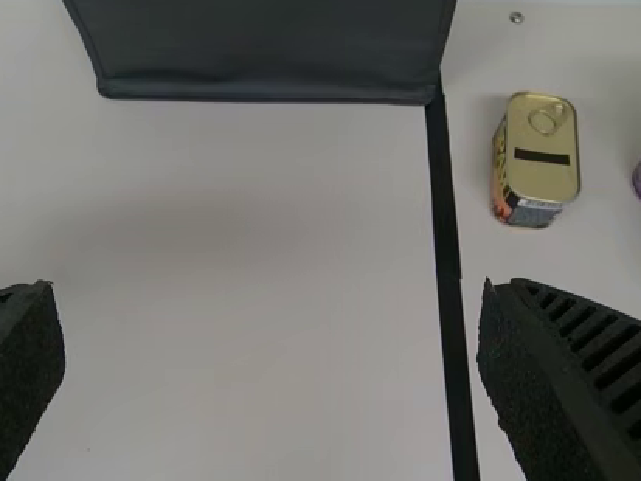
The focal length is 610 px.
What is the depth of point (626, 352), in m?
0.086
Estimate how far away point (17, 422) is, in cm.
9.5
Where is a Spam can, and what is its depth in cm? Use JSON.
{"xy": [536, 141], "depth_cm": 47.0}
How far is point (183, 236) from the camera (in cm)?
48.0
